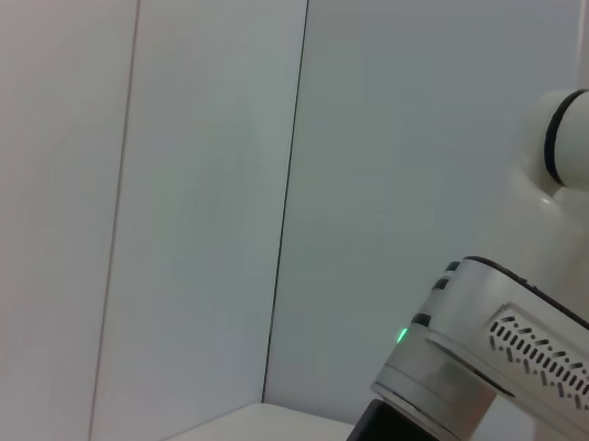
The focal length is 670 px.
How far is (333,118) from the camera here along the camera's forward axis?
3.361 ft

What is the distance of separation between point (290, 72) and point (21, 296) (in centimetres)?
58.1

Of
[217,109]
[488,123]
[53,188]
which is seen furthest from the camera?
[488,123]

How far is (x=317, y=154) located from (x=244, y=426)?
1.353 ft

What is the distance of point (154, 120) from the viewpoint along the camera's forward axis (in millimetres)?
714

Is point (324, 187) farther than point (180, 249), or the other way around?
point (324, 187)

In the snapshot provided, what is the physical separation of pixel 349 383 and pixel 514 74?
1.632ft

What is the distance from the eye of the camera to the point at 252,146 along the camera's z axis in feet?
3.043

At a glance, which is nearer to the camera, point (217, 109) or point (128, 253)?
point (128, 253)

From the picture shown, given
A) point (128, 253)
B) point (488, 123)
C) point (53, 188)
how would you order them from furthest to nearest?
point (488, 123) > point (128, 253) > point (53, 188)

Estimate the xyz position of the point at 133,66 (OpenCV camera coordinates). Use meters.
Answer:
(-0.161, -0.155, 0.675)

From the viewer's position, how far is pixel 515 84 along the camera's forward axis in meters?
0.943

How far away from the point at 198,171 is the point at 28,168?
26.9 cm

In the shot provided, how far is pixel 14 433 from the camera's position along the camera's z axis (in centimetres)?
56.9

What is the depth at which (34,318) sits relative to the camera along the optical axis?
577 mm

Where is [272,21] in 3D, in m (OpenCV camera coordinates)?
(-0.031, -0.279, 0.945)

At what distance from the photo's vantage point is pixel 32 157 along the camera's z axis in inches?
22.05

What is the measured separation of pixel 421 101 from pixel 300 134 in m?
0.189

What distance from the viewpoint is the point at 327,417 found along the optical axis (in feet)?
3.237

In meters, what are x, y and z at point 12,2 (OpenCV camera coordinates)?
(-0.220, -0.170, 0.528)

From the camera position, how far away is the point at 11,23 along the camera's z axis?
528mm

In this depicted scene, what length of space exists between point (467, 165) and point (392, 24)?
23.9cm

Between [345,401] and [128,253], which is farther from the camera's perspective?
[345,401]
